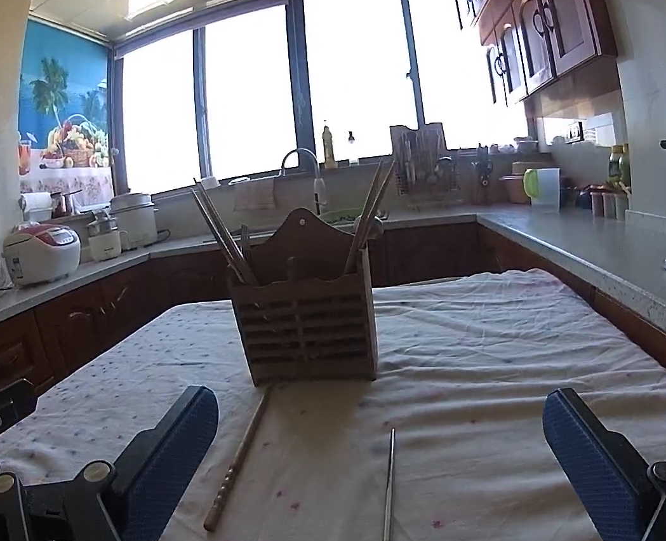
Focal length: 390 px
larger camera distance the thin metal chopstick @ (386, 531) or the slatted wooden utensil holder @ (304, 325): The slatted wooden utensil holder
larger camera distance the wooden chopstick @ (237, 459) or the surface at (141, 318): The surface at (141, 318)
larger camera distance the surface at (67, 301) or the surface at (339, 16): The surface at (339, 16)
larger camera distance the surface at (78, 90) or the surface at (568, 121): The surface at (78, 90)
